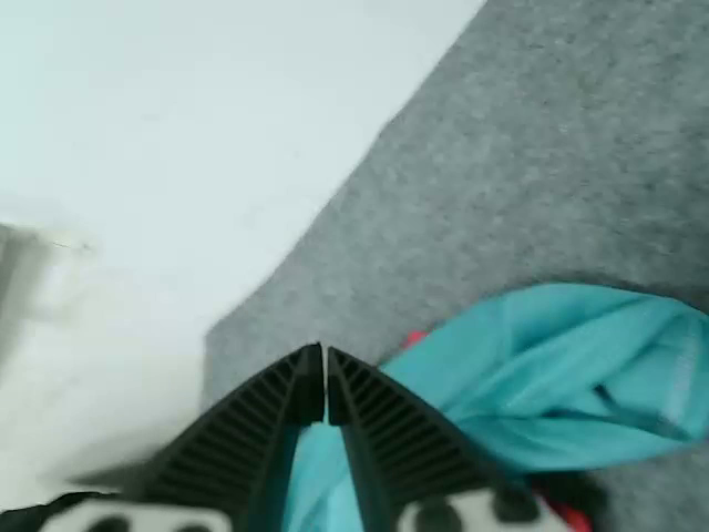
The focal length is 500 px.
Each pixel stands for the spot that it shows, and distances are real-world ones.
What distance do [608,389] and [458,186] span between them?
0.14m

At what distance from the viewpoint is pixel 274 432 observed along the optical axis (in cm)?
9.7

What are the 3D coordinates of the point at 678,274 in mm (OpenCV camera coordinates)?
(141, 6, 215)

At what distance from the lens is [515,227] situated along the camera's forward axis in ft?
0.90

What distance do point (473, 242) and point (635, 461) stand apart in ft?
0.44

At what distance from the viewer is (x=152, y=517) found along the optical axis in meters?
0.07

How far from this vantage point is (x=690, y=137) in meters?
0.23

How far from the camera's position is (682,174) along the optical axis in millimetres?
226

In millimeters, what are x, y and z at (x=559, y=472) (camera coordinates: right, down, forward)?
(92, 91, 217)

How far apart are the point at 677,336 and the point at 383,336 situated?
16.0 cm

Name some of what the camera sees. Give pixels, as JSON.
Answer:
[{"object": "small red scrap", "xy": [412, 338]}]

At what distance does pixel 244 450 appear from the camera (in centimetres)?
9.3

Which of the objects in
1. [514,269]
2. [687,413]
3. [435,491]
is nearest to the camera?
[435,491]

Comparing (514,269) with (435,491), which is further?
(514,269)

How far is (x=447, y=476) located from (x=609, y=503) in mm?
161

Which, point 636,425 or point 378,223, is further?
point 378,223

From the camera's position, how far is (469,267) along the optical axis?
287 mm

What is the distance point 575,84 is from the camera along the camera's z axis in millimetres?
267
